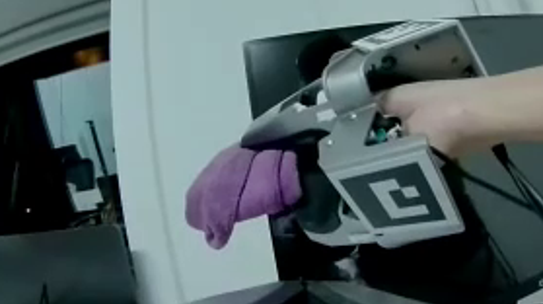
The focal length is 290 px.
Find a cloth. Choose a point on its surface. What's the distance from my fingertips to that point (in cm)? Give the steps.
Where the fingertips would meet: pixel (333, 270), depth ≈ 11.0 cm
Cloth: pixel (244, 184), depth ≈ 21.9 cm
Ahead = object depth - fingertip depth = 21.9 - 11.0 = 10.9 cm
Right of the fingertips ≈ -6.0 cm
Down from the fingertips ≈ -1.6 cm
Distance = √(ahead² + right² + down²) = √(10.9² + (-6.0)² + (-1.6)²) = 12.5 cm
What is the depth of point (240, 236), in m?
0.68
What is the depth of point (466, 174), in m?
0.32
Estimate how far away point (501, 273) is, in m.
0.28
